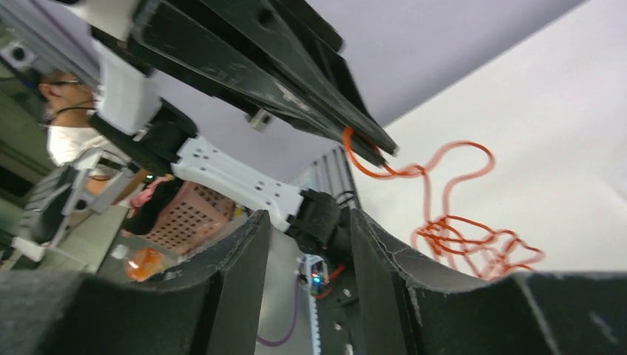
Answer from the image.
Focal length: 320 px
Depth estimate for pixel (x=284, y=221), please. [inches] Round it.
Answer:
19
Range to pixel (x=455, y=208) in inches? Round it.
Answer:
20
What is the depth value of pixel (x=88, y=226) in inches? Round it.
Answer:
165
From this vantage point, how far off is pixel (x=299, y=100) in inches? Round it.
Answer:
6
